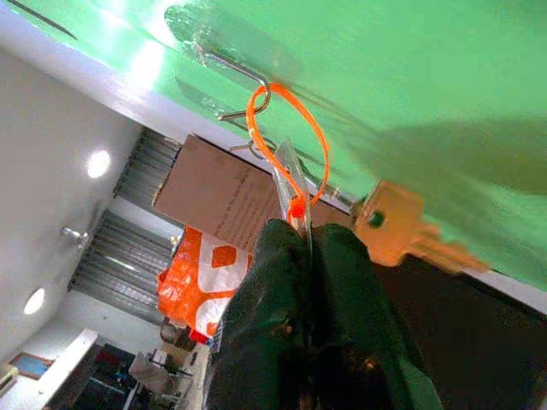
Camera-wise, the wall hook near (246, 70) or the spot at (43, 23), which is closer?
The wall hook near (246, 70).
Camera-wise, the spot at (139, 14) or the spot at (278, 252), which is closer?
The spot at (278, 252).
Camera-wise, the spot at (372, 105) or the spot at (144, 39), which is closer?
The spot at (372, 105).
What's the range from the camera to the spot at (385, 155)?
11.6 centimetres.
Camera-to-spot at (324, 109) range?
10.5 centimetres.
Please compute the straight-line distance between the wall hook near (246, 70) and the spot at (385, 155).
5.3 centimetres.
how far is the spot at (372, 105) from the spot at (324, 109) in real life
2.2 centimetres.
